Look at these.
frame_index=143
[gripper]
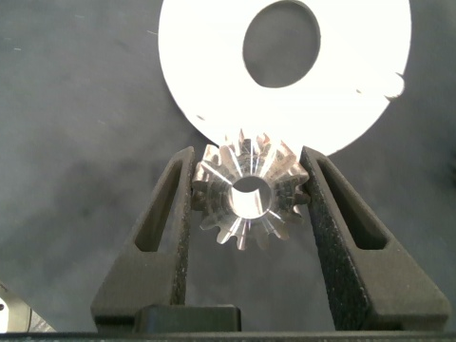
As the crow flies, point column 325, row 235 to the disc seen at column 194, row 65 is thirteen centimetres.
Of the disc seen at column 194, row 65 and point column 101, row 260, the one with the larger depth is point column 101, row 260.
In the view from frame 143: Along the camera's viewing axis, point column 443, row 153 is twenty centimetres out.
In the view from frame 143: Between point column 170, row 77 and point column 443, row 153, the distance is eighteen centimetres.
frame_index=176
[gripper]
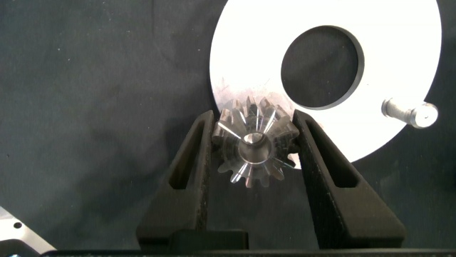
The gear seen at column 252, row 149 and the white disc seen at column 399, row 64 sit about eleven centimetres from each other.
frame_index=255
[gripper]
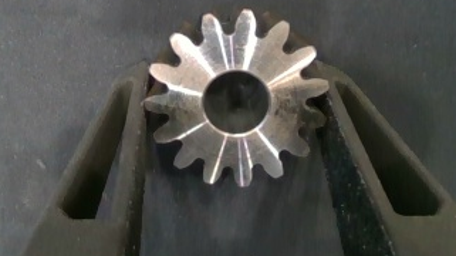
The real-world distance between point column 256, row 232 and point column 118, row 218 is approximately eight centimetres.
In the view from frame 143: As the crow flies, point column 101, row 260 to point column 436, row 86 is twenty-five centimetres.
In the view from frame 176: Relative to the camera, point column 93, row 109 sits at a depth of sixteen centimetres.
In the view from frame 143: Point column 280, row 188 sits eleven centimetres from the camera.
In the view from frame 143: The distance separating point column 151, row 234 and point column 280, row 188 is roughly five centimetres.
